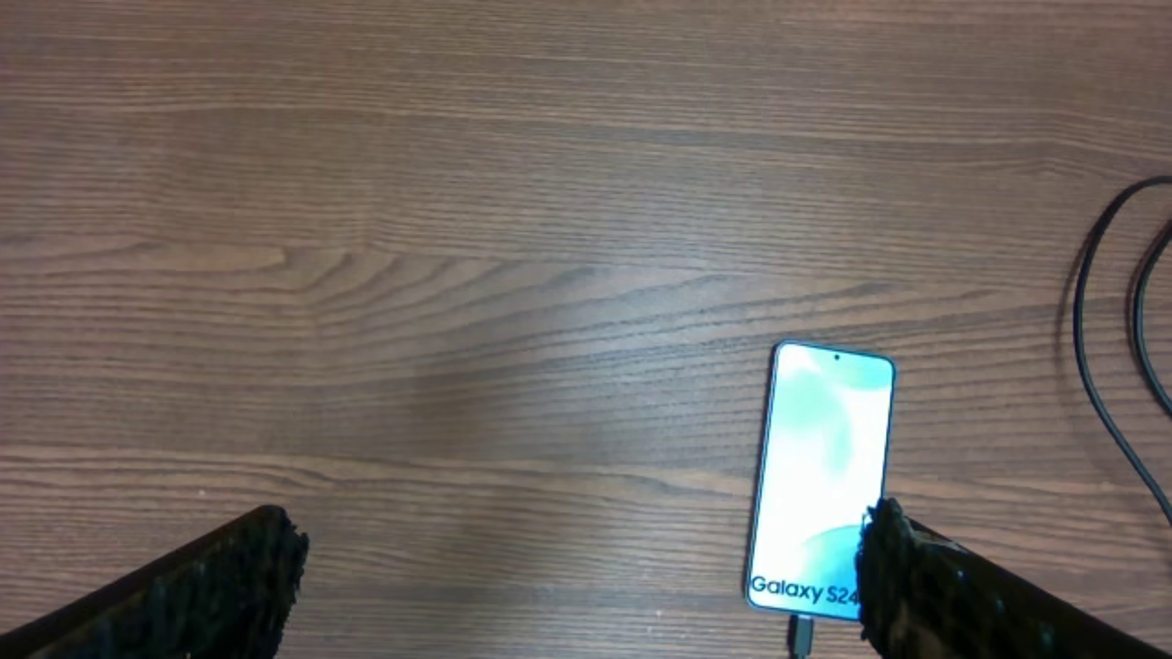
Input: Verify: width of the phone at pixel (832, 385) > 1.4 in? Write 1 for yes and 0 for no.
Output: 1
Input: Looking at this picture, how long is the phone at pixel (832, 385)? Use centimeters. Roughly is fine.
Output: 16
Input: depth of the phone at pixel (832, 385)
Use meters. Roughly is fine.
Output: 0.36
